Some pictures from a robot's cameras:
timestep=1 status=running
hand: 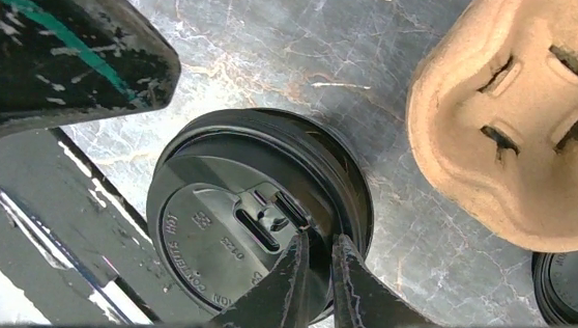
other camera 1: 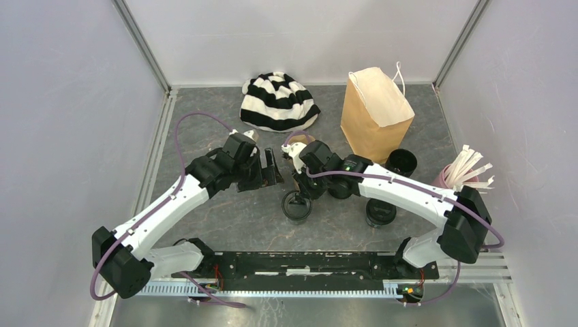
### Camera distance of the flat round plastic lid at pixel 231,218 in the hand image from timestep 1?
approx. 158 mm

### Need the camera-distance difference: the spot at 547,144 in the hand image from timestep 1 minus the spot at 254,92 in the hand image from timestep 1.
approx. -69 mm

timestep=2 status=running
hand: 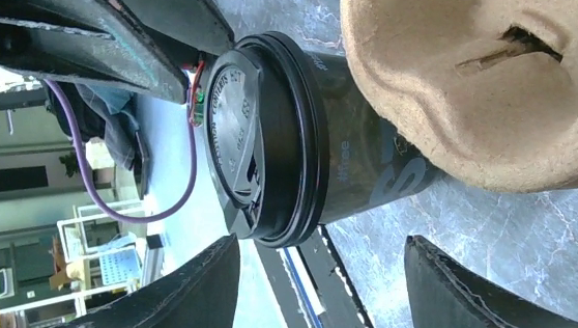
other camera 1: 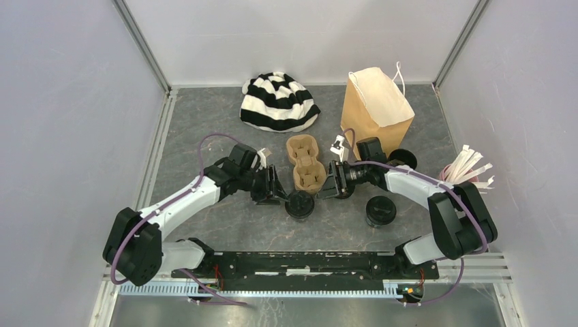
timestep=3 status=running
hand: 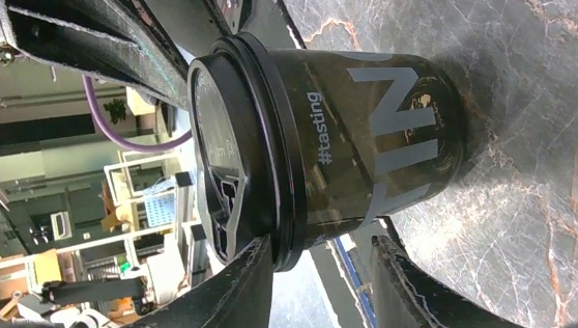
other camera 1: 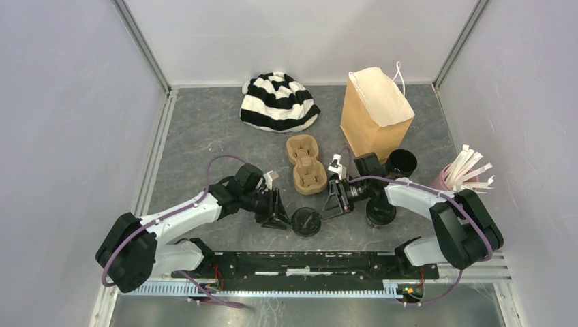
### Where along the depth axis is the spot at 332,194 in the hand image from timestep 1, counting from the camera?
approx. 148 mm

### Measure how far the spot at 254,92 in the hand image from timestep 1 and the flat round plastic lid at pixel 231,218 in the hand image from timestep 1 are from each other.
approx. 132 mm

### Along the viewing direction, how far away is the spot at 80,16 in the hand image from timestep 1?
approx. 68 mm

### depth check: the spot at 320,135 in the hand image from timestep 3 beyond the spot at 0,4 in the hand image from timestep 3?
no

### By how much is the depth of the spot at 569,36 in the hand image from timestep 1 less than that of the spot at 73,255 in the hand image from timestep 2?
3507 mm

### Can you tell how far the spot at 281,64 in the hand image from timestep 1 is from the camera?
approx. 266 mm

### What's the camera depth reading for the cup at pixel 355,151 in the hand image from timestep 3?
approx. 149 mm

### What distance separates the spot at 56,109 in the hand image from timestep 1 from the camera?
approx. 79 mm

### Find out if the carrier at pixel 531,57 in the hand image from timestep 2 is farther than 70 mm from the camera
yes

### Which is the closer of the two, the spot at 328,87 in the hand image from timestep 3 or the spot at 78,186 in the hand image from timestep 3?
the spot at 328,87 in the hand image from timestep 3

